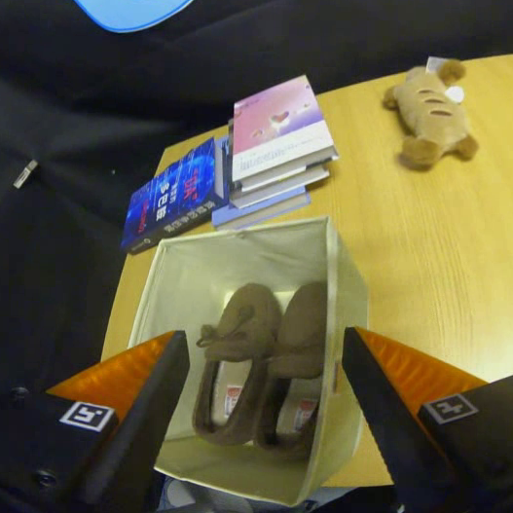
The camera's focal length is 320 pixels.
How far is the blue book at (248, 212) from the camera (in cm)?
53.4
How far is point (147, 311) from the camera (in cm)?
30.0
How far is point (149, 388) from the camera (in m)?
0.091
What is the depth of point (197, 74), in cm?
66.3
